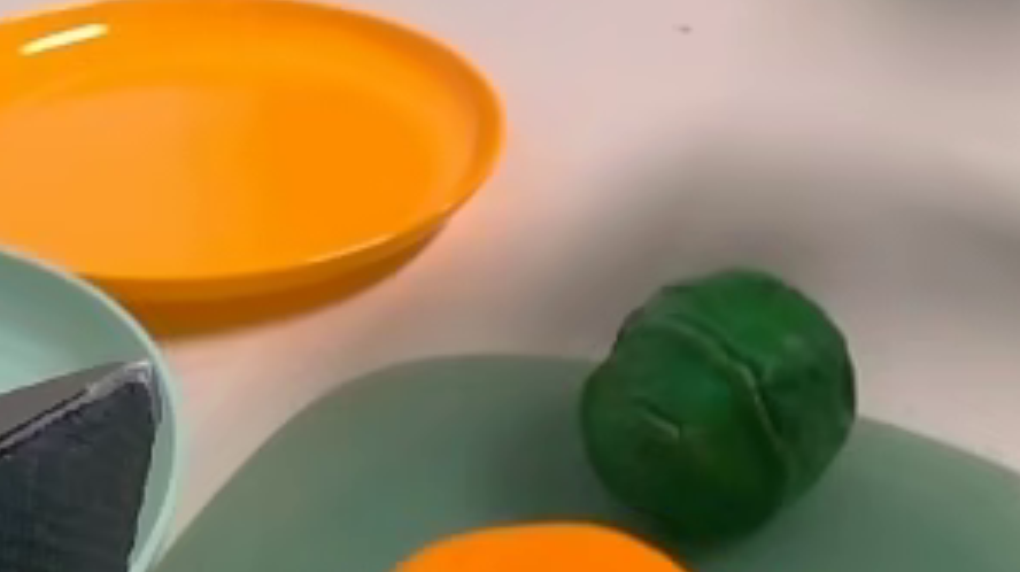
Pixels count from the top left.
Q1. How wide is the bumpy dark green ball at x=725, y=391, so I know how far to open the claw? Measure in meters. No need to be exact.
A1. 0.06 meters

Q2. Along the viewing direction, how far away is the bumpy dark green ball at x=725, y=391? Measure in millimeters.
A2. 281 millimeters

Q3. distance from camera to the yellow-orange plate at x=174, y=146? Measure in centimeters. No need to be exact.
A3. 46 centimeters

